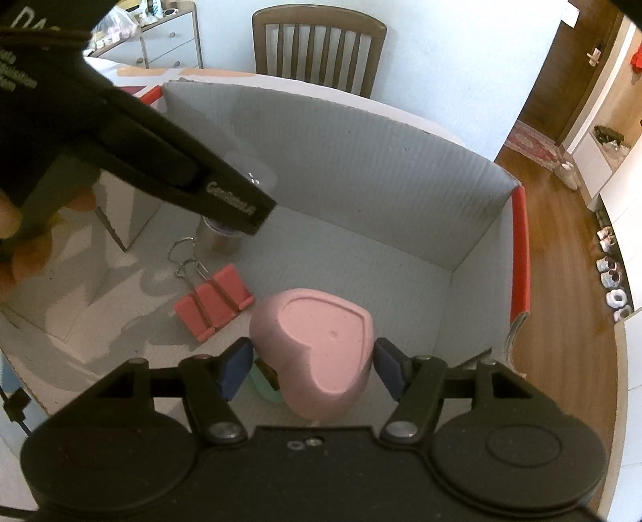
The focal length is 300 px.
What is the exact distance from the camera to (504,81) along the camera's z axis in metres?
0.700

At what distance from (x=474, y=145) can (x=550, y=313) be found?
0.864 meters

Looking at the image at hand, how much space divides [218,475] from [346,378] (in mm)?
85

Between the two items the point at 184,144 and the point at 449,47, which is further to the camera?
the point at 449,47

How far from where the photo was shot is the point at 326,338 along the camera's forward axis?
128 mm

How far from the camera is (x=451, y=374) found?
0.283ft

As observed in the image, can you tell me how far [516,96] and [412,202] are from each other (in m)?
0.997

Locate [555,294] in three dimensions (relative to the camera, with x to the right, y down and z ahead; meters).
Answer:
(1.222, 0.101, 1.146)

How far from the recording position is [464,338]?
16.1cm

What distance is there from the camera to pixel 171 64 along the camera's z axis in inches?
33.67

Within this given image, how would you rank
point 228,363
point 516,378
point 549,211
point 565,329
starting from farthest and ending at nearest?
point 549,211 > point 565,329 > point 228,363 > point 516,378

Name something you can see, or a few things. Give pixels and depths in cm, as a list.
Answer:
- pastel pink heart-shaped box [321, 353]: 12.4 cm
- coral-red binder clip [215, 301]: 19.6 cm

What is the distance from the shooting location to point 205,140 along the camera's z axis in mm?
224

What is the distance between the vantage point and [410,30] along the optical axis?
2.275ft

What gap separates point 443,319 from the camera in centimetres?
21.3

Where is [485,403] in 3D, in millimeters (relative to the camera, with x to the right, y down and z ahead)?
(43, 33, 62)

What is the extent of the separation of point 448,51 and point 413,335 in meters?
0.993

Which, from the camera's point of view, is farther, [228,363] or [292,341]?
[292,341]
